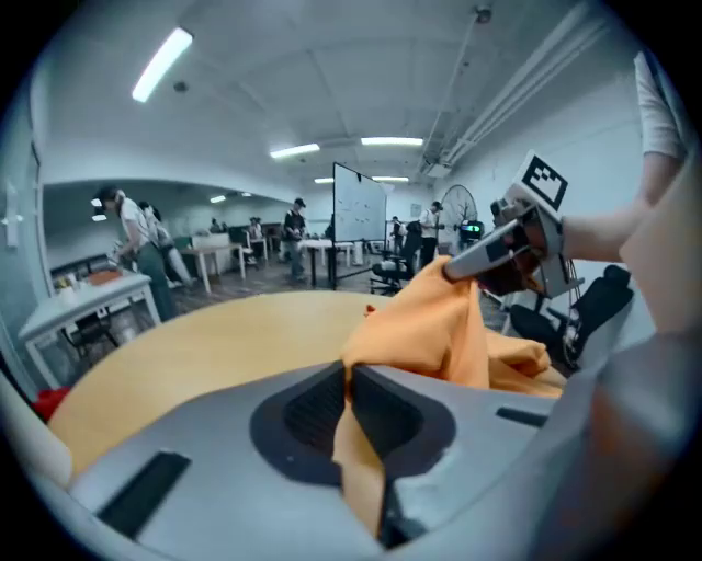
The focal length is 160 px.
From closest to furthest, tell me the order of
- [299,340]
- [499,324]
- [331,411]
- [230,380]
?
1. [331,411]
2. [230,380]
3. [299,340]
4. [499,324]

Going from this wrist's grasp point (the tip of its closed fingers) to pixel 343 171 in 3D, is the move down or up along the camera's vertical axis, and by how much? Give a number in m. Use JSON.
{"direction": "up", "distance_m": 1.276}

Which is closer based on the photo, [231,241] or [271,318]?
[271,318]

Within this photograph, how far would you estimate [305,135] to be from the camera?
327.9 centimetres

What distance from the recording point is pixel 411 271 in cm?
206.4

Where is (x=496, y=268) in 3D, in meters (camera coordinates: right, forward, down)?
(0.183, 0.163, -0.014)

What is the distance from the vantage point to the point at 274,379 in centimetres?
7.4

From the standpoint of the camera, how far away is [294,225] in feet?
9.303

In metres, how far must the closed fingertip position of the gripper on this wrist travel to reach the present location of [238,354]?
0.287

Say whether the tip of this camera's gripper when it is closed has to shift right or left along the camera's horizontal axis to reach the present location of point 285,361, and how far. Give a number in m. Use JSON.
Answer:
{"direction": "left", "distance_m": 0.119}

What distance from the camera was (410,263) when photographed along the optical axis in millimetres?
2084

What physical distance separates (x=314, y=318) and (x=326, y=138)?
4.867m

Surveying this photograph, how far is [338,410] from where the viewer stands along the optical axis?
0.093 m

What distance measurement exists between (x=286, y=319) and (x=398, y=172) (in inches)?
233.51

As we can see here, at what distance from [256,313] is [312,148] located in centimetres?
407.0

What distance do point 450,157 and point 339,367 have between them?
4.577m

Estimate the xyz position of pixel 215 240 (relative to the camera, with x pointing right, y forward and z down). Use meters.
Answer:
(-2.844, 2.940, -0.856)

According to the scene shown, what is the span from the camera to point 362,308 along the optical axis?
1.535ft

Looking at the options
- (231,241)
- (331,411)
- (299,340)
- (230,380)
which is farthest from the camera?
(231,241)

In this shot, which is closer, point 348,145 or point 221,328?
point 221,328

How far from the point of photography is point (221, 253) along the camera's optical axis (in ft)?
10.382

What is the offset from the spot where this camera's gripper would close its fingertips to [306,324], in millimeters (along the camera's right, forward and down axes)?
(-107, 272, 54)

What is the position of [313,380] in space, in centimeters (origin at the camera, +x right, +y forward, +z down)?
(-1.9, 7.9, 5.4)

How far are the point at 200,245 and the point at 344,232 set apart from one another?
3.016m

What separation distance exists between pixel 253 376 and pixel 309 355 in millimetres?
104

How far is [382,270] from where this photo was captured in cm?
211.6

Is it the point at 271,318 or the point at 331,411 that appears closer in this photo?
the point at 331,411
